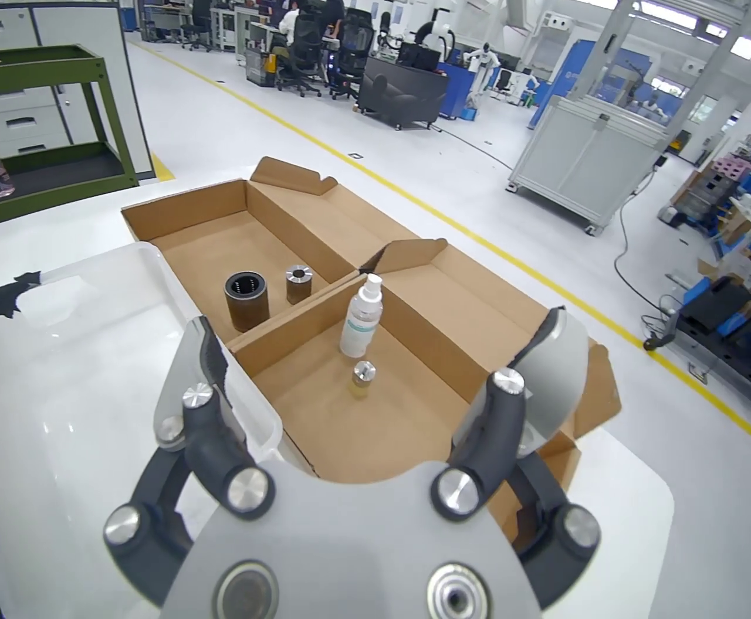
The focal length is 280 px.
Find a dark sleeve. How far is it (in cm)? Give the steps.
Pixel: (246, 299)
Edge pixels: (228, 305), (268, 296)
Size in the image = sqrt((268 - 228)**2 + (305 - 296)**2) = 41 px
Real size ~ 4.9 cm
Distance from the camera = focal length * real size / size in the image = 280 * 4.9 / 41 = 33.5 cm
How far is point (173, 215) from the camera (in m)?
0.48
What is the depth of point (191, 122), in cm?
239.5
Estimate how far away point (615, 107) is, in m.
2.10
